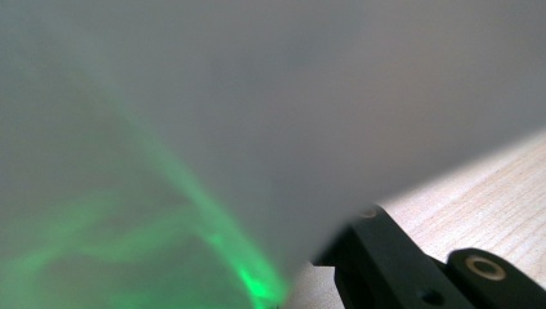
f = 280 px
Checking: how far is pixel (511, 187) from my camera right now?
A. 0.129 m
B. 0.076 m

A. 0.129 m

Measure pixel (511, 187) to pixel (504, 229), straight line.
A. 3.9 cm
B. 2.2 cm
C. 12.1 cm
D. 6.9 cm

B. 2.2 cm

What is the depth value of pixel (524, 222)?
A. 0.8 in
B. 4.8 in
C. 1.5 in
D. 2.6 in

B. 4.8 in

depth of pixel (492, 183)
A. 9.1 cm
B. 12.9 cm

B. 12.9 cm

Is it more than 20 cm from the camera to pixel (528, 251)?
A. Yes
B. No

B. No

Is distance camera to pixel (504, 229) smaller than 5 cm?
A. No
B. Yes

A. No

